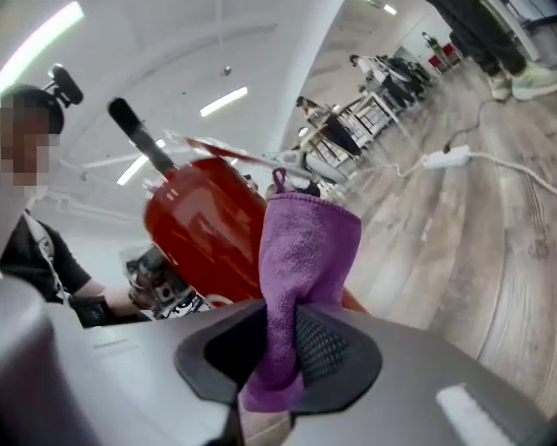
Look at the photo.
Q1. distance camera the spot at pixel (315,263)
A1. roughly 10.4 cm

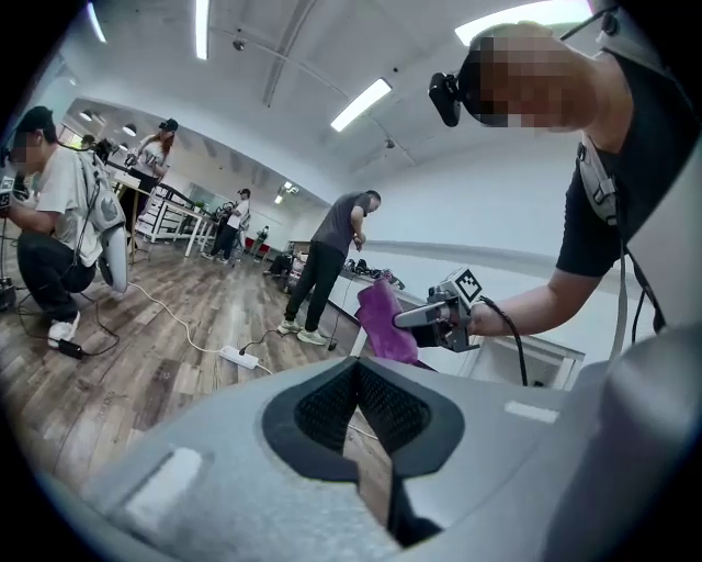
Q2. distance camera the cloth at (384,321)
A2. roughly 29.1 cm

